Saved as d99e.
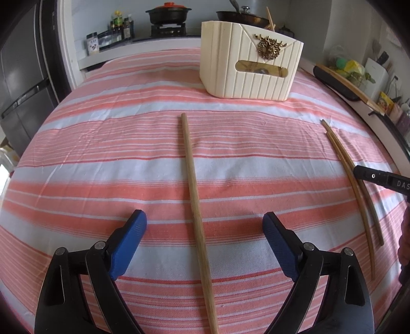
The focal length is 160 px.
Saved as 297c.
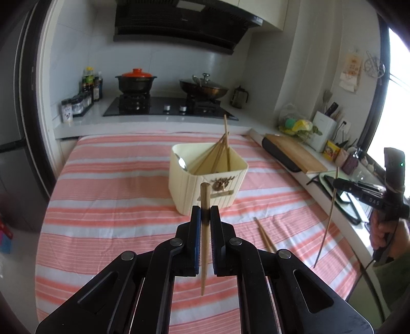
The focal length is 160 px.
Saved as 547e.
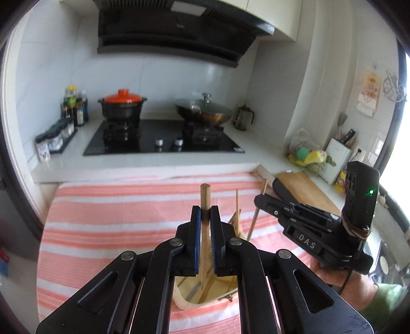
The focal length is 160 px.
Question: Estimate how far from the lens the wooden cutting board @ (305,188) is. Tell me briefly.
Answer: 59.3 centimeters or so.

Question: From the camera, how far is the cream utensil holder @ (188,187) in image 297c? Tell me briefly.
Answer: About 31.5 centimeters.

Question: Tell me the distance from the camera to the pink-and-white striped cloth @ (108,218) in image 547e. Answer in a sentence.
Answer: It's roughly 37.8 centimeters from the lens.

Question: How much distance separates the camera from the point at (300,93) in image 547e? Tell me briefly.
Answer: Approximately 68.2 centimeters.

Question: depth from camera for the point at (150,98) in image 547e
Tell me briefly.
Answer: 91.3 centimeters or so.

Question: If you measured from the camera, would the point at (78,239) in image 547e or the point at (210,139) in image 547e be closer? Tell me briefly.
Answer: The point at (78,239) in image 547e, I think.

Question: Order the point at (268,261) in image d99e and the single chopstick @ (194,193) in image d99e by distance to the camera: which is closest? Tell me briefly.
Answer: The point at (268,261) in image d99e, it seems.

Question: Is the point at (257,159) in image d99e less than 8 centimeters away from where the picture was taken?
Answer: no

